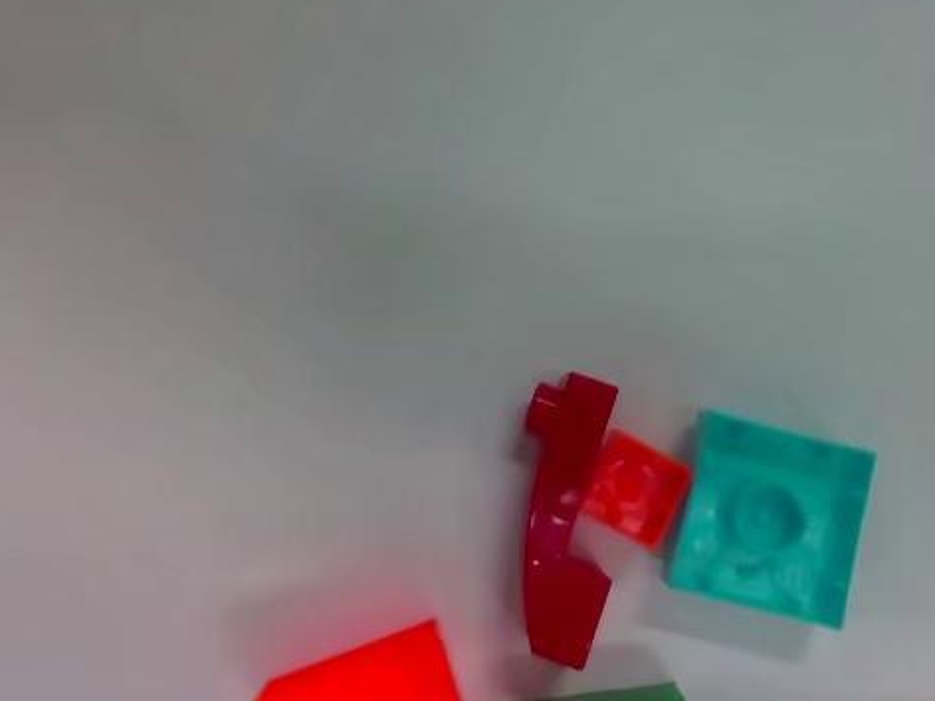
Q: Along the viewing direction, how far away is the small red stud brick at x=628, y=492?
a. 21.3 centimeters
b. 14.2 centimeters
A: a
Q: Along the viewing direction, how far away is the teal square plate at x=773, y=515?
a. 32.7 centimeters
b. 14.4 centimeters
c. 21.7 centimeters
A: c
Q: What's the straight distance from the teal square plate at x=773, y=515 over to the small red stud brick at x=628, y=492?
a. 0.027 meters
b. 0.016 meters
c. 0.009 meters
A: a
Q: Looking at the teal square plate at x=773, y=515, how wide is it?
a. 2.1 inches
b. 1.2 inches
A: b
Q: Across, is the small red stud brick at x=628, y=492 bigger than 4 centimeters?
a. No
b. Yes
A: a
